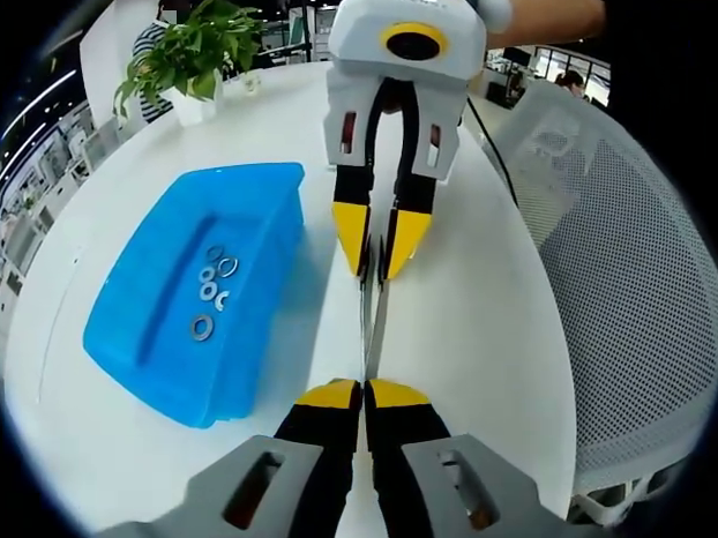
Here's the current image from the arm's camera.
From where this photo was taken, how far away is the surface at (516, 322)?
0.142 m
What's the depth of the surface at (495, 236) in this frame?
0.192 m
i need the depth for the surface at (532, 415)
0.103 m
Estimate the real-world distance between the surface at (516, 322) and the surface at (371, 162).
0.144 m
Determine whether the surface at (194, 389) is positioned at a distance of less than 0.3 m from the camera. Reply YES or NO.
YES
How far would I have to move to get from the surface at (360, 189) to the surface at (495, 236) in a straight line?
0.134 m
